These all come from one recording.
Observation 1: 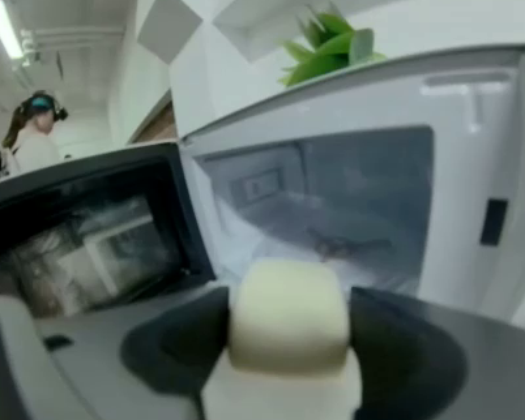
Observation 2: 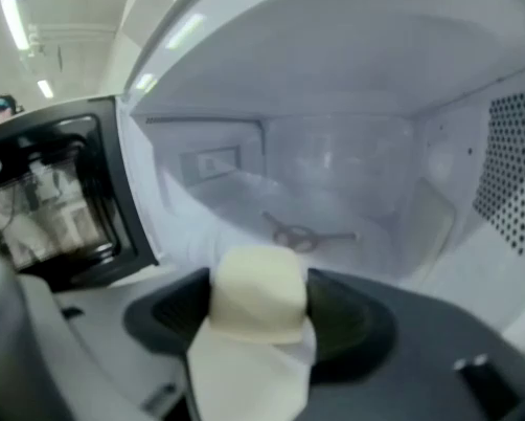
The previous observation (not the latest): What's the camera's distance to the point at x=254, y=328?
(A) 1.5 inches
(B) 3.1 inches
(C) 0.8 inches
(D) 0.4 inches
(B) 3.1 inches
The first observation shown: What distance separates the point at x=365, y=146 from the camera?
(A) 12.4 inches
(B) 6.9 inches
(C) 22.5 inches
(A) 12.4 inches
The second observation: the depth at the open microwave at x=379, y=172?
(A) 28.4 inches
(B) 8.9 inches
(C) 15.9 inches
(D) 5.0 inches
(B) 8.9 inches
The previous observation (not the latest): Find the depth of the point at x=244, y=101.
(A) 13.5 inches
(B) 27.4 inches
(B) 27.4 inches
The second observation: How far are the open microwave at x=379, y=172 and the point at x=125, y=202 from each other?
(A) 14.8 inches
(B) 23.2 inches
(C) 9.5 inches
(A) 14.8 inches
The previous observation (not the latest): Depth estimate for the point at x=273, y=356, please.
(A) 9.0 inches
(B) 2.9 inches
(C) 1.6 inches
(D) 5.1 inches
(B) 2.9 inches
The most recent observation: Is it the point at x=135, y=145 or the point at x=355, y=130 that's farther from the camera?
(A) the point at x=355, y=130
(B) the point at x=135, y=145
(A) the point at x=355, y=130
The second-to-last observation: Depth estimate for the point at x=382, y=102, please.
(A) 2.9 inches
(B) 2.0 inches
(A) 2.9 inches
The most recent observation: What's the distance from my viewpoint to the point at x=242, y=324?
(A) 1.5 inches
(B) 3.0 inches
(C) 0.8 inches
(B) 3.0 inches
